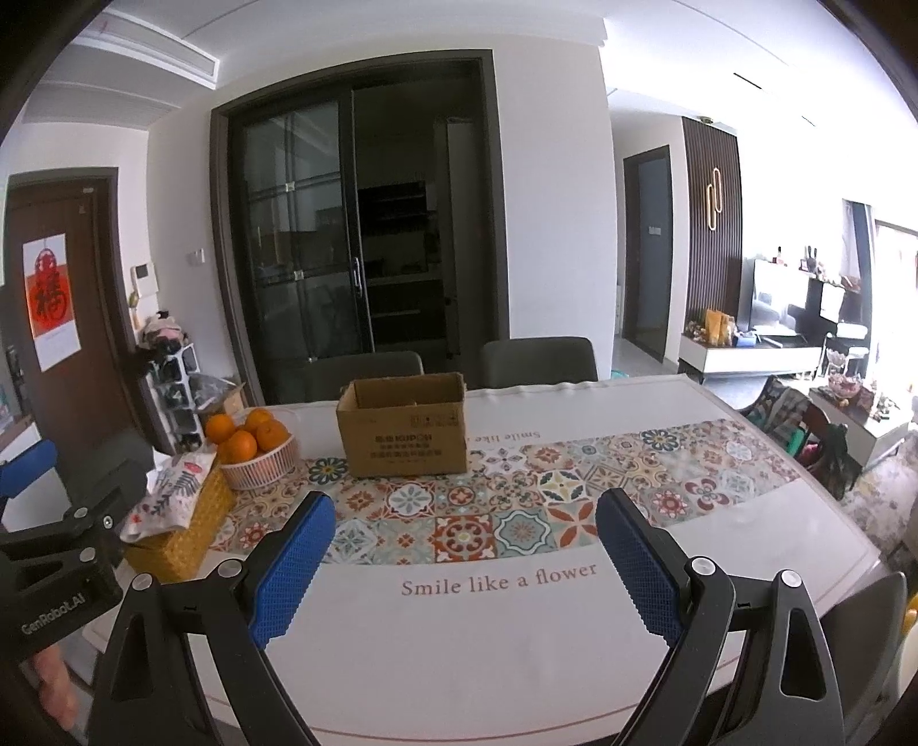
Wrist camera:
To fit around the cardboard box @ (403, 426), the fingers should spread 22.6 centimeters.
